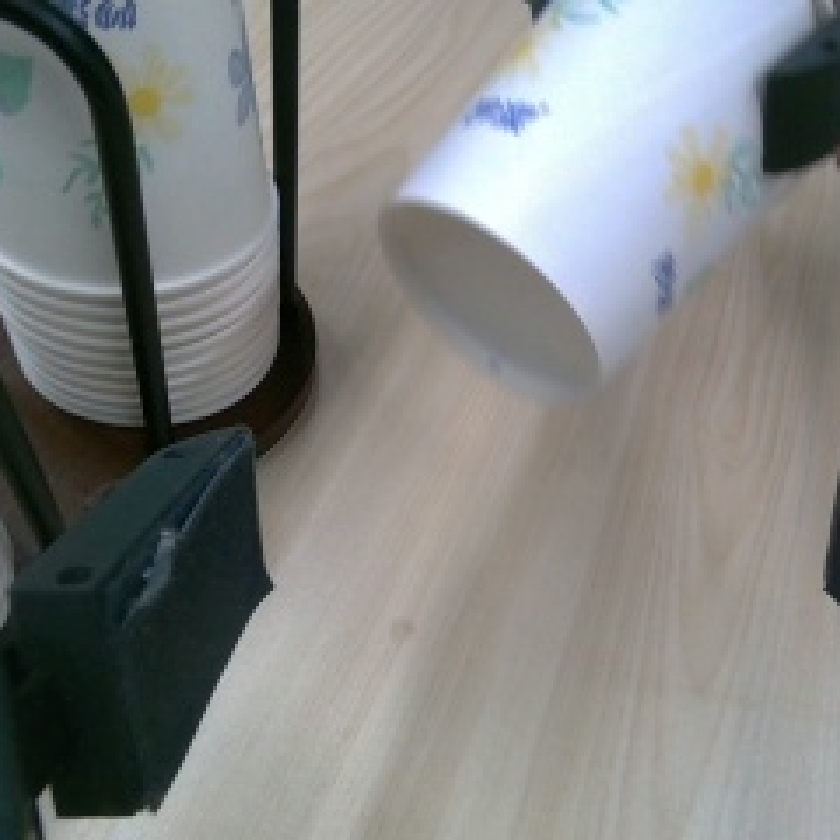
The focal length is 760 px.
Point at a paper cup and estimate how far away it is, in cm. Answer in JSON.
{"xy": [579, 201], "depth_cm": 12.9}
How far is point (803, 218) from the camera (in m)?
0.369
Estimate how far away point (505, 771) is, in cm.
18.4
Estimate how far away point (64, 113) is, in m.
0.140
